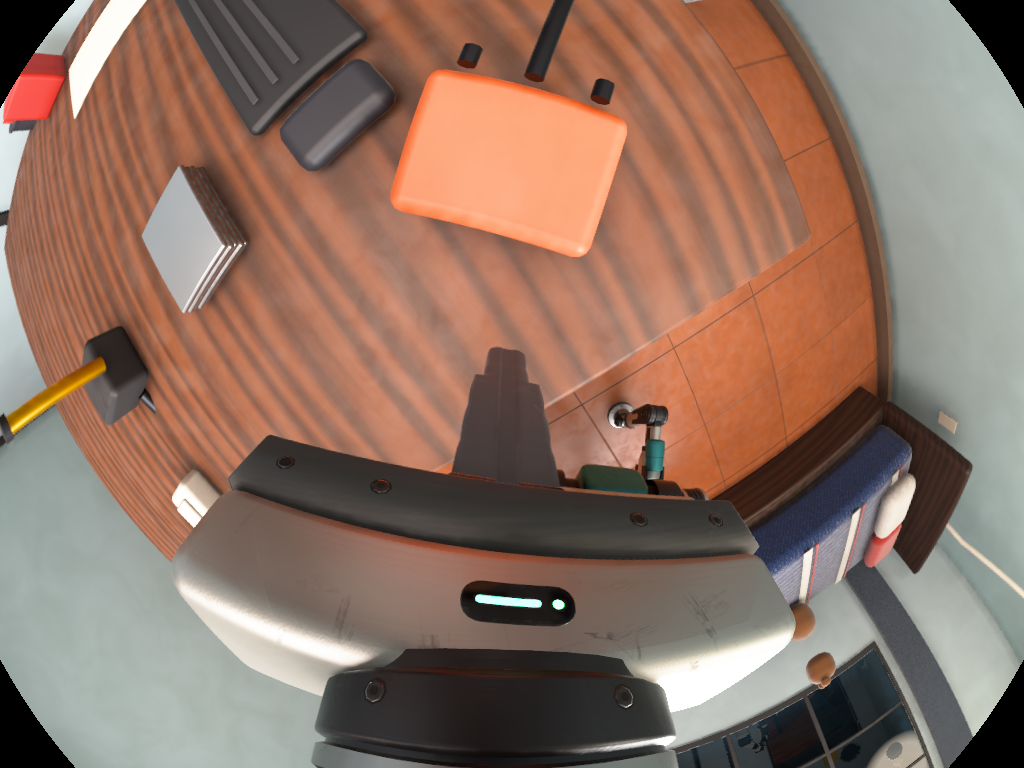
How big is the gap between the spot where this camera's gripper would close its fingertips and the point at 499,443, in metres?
0.10

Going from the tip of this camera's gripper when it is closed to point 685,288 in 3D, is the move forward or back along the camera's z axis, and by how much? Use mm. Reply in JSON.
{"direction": "forward", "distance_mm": 74}

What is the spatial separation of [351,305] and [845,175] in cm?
180.0

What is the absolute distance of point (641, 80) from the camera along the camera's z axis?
0.672ft

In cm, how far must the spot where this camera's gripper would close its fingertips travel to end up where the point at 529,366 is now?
10.6

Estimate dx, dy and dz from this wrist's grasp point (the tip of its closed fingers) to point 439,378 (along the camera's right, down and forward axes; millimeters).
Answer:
(-62, 5, 108)

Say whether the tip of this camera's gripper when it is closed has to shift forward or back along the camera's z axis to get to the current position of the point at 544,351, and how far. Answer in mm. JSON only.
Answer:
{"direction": "forward", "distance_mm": 99}

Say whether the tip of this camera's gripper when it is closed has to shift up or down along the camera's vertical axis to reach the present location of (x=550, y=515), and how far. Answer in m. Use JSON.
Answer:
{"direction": "down", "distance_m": 0.038}

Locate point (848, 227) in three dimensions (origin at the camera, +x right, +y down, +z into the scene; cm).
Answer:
(142.6, -66.3, 88.4)

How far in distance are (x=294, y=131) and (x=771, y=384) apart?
5.267ft

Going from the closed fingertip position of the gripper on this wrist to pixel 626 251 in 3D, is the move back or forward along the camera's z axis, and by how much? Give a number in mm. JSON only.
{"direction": "forward", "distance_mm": 62}

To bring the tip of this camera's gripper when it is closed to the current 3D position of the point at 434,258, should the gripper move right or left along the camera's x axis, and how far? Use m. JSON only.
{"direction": "left", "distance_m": 0.059}

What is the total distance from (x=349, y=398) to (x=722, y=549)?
0.33 m

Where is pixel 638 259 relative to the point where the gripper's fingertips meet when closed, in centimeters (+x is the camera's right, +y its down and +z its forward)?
(11.3, -9.6, 6.5)

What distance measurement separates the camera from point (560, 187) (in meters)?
0.18

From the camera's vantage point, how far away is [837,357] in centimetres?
112.6

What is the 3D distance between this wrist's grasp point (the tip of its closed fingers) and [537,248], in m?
0.12

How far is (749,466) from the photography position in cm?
134.9

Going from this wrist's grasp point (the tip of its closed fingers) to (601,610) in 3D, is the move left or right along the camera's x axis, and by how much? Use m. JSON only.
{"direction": "right", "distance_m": 0.020}

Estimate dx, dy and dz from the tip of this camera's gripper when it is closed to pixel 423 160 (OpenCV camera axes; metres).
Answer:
(-0.047, -0.121, -0.036)
